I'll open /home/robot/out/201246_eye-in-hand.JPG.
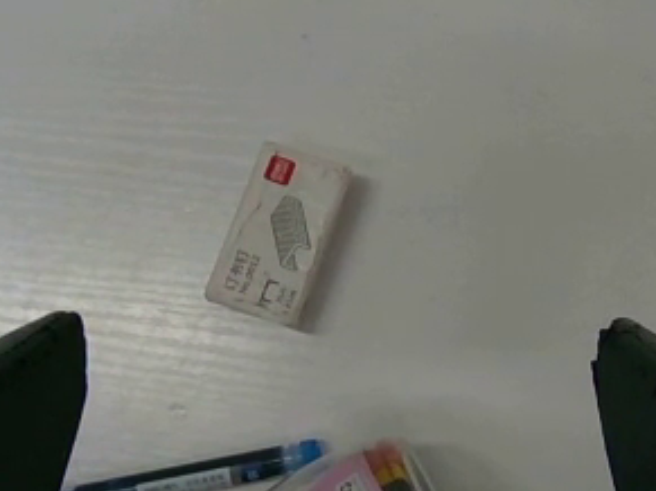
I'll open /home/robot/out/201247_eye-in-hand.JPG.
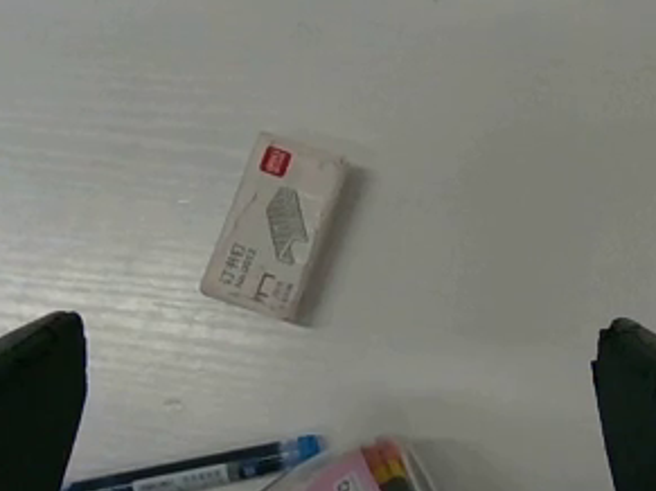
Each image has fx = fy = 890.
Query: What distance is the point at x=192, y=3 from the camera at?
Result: Close to 306 millimetres.
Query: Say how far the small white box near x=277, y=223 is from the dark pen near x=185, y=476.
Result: Around 82 millimetres.
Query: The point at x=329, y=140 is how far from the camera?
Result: Around 292 millimetres.
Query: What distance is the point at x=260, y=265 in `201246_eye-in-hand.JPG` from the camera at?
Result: The camera is 279 millimetres from the point at x=260, y=265 in `201246_eye-in-hand.JPG`.
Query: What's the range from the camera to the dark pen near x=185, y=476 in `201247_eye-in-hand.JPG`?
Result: Its depth is about 273 millimetres.
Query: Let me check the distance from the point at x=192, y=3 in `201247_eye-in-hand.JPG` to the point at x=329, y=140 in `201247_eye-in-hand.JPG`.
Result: Close to 70 millimetres.
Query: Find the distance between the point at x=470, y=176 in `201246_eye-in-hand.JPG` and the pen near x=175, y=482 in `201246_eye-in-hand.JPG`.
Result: Just about 135 millimetres.
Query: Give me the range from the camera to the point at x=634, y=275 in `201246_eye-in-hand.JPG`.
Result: About 279 millimetres from the camera.
